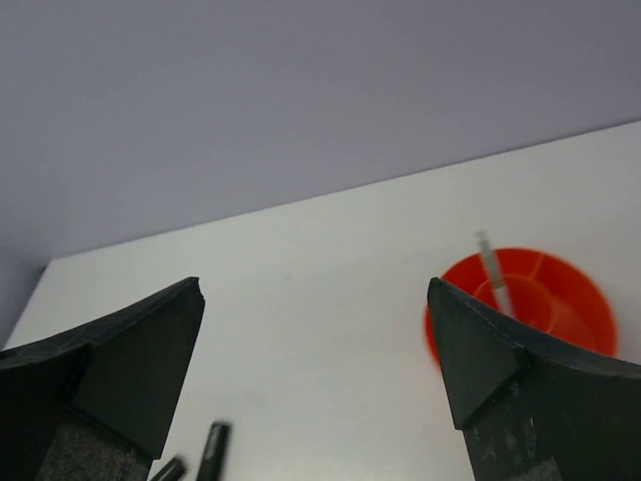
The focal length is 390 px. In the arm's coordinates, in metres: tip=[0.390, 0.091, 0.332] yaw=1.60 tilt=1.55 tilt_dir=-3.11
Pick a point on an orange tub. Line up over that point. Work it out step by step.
Orange tub: pixel (586, 316)
Going straight down, the gripper lands at: (448, 449)
Gap right in the picture ≈ 0.143 m
Gap up in the picture ≈ 0.082 m
Picture right, in the arm's axes = (cos(yaw), sin(yaw)) = (cos(1.60), sin(1.60)) = (-0.029, 1.000)
Picture up, in the arm's axes = (-sin(yaw), cos(yaw)) = (-1.000, -0.029)
Move = gap right · picture right + gap up · picture up = 0.143 · (-0.029, 1.000) + 0.082 · (-1.000, -0.029) = (-0.086, 0.141) m
New position = tip + move = (0.390, 0.091) + (-0.086, 0.141) = (0.304, 0.232) m
Length of the move = √((-0.086)² + 0.141²) = 0.165 m
Lined up to begin with (within 0.02 m)? 0.165 ≥ 0.02, so no
